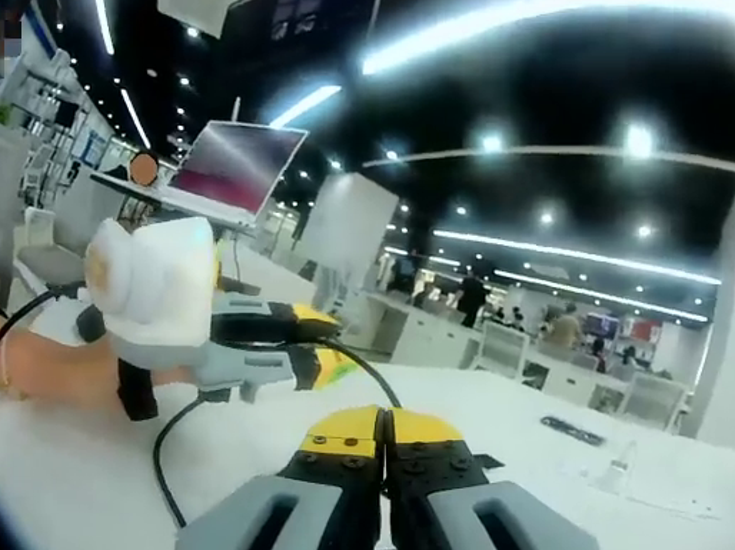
**Question:** Distance of the spot at pixel (558, 286) from the lens? In centimeters, please. Format: JSON
**Answer:** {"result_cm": 450.9}

**Question:** Straight-line distance, the spot at pixel (200, 432) to the spot at pixel (558, 286)? In centimeters, please. Format: JSON
**Answer:** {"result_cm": 550.8}

**Question:** Quick one: depth of the spot at pixel (406, 467)? In centimeters, please. Format: JSON
**Answer:** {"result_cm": 6.8}

**Question:** In three-dimensional space, how far apart are the spot at pixel (403, 479) and the spot at pixel (353, 20)? In centimeters, please. Format: JSON
**Answer:** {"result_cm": 69.4}

**Question:** For the spot at pixel (353, 20) and the spot at pixel (479, 242), which is farther from the camera? Format: JSON
**Answer:** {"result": "spot at pixel (479, 242)"}

**Question:** Where along the depth axis is the spot at pixel (200, 432), counting from the camera? In centimeters, please. Format: JSON
**Answer:** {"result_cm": 19.5}

**Question:** What's the distance from my viewpoint to the spot at pixel (338, 225)? In centimeters, please. Format: JSON
**Answer:** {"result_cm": 442.4}

**Question:** Please report the distance between the lens and the spot at pixel (403, 479). In centimeters, please. Format: JSON
**Answer:** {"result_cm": 6.4}

